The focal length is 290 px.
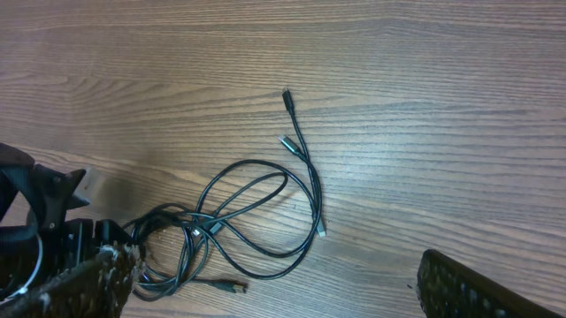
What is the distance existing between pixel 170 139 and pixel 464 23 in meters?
0.392

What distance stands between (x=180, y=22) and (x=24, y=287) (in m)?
0.366

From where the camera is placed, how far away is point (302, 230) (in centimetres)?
33.8

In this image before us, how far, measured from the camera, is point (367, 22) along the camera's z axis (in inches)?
13.79

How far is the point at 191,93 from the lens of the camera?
1.316 ft

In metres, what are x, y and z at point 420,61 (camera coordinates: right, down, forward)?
(0.161, -0.111, 0.329)

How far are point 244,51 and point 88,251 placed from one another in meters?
0.294

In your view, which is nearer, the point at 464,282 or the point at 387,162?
the point at 464,282

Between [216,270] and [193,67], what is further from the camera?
[193,67]

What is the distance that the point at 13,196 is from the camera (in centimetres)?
22.2

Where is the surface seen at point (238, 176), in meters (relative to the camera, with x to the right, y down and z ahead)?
(-0.054, 0.024, 0.367)

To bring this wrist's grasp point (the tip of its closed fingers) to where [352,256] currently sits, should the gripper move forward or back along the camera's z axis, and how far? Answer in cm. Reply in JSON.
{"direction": "forward", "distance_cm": 22.6}

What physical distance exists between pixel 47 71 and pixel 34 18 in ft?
0.372

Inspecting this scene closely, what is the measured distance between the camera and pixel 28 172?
9.02 inches

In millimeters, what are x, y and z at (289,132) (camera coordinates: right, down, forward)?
(11, -30, 358)

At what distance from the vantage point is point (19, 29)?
0.511 meters

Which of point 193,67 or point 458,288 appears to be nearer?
point 458,288

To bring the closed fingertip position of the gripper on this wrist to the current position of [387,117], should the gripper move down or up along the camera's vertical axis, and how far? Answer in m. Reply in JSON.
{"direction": "up", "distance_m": 0.081}

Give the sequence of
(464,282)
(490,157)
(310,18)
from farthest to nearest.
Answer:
(310,18)
(490,157)
(464,282)

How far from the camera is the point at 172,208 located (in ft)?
1.265

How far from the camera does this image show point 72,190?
29.6cm

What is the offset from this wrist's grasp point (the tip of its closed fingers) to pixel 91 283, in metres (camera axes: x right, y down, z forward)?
(-0.047, -0.003, -0.024)

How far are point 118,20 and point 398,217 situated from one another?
0.500 metres

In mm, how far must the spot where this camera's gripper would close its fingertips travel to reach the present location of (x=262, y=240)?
264

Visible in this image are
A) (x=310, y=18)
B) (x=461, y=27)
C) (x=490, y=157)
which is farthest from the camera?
(x=310, y=18)

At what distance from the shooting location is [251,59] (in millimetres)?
384

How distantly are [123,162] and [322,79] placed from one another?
0.305m
